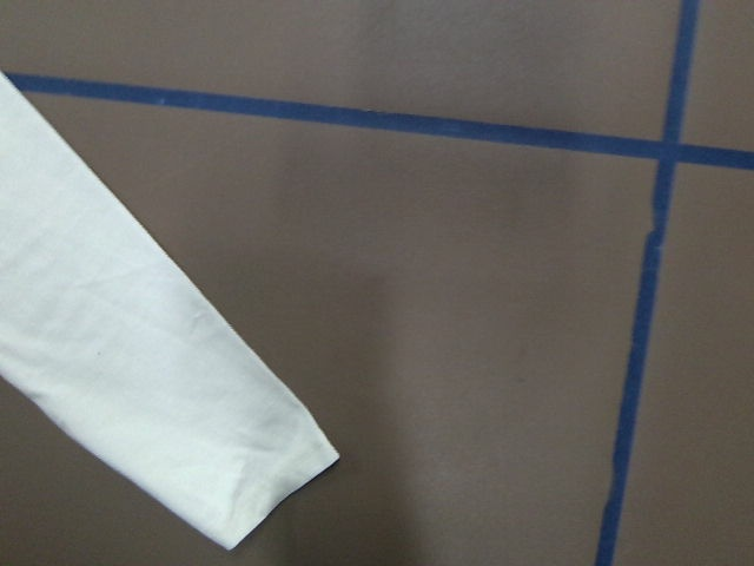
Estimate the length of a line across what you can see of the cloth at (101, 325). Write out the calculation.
Physical span ~ 12.4 cm
Opposite edges: (26, 394), (172, 262)
Apparent span = sqrt((172 - 26)**2 + (394 - 262)**2) = 197 px
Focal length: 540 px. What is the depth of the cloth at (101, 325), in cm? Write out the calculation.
Distance from the camera = focal length * physical span / apparent span = 540 * 12.4 / 197 = 34.0 cm
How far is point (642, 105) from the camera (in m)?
0.298
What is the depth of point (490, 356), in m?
0.314
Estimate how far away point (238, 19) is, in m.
0.309
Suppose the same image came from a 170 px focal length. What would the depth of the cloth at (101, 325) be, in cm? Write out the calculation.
Distance from the camera = focal length * physical span / apparent span = 170 * 12.4 / 197 = 10.7 cm
